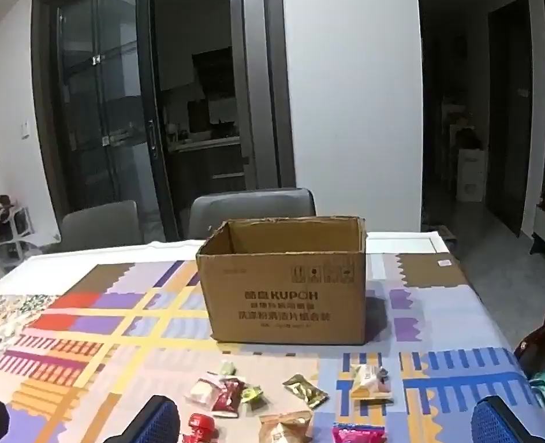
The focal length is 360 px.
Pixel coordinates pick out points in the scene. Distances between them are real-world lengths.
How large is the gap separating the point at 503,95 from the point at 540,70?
0.874 meters

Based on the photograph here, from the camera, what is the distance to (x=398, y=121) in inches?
59.12

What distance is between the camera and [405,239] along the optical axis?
0.842 metres

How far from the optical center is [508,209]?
2756 millimetres

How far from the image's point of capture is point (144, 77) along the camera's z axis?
174.2 cm

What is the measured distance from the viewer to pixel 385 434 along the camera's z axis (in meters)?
0.327

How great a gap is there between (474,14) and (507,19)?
667 mm

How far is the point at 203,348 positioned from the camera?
528 mm

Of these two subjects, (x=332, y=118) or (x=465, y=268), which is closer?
(x=332, y=118)

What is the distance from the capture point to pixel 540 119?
6.617 feet

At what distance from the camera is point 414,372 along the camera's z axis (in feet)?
1.349

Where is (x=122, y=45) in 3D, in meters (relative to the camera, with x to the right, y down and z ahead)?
(-0.868, -1.022, 1.722)

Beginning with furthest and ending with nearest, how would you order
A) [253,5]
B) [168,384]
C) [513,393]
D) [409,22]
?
[253,5] > [409,22] > [168,384] > [513,393]

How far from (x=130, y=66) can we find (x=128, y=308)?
159.4 cm

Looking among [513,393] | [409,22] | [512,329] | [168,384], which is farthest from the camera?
[512,329]

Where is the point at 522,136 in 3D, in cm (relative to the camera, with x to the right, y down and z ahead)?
(201.1, -82.6, 238.6)

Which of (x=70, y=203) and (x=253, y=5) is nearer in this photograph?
(x=253, y=5)

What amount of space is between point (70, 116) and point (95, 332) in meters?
1.840

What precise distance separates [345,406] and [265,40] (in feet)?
5.454

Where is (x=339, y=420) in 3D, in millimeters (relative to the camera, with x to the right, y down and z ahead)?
(74, 227, 359)

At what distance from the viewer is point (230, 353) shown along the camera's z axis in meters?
0.507

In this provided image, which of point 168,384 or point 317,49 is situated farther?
point 317,49

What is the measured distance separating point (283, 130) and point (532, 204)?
205.0 cm
